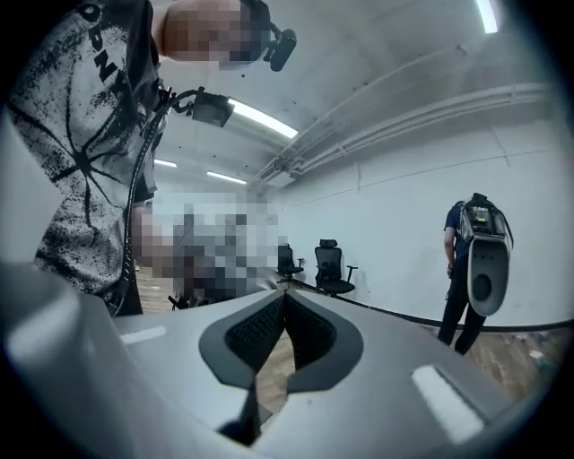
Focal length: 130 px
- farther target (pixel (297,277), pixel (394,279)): pixel (297,277)
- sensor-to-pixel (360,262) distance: 2.16 m
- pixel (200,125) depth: 2.39 m
